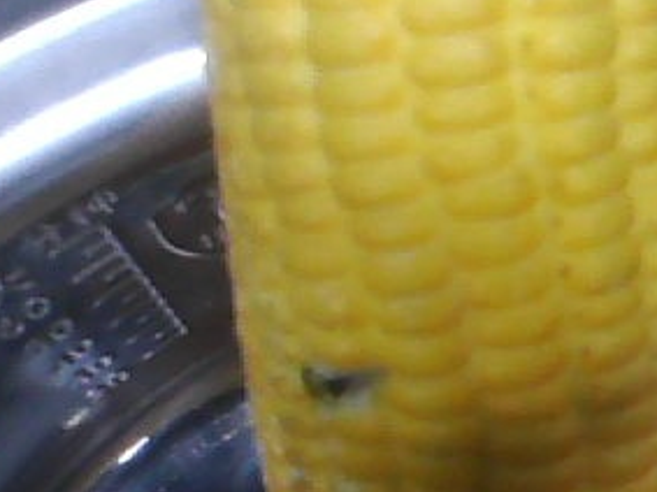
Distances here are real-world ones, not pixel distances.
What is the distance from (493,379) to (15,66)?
6.2 centimetres

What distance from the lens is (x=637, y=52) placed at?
0.09 meters

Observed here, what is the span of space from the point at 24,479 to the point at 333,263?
84 millimetres

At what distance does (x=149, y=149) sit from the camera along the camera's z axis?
0.13m

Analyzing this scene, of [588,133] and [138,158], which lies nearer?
[588,133]

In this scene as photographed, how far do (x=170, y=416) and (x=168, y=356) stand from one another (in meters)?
0.01

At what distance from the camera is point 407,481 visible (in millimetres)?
98

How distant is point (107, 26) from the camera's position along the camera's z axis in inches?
4.86

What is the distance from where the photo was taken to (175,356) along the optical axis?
0.553 feet

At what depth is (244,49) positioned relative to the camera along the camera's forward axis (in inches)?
3.68

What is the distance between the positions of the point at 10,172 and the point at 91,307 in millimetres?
32

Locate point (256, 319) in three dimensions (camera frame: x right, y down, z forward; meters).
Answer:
(-0.006, 0.006, 0.102)

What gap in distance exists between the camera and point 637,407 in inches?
3.81

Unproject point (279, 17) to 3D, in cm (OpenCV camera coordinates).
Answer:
(-0.4, -1.8, 9.0)

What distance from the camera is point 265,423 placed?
4.22 inches

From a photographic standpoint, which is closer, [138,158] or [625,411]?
[625,411]

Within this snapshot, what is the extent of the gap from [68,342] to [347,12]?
82 millimetres

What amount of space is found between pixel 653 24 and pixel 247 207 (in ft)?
0.12

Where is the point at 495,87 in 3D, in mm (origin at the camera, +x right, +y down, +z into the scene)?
(13, -12, 88)

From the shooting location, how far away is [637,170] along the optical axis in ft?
0.30
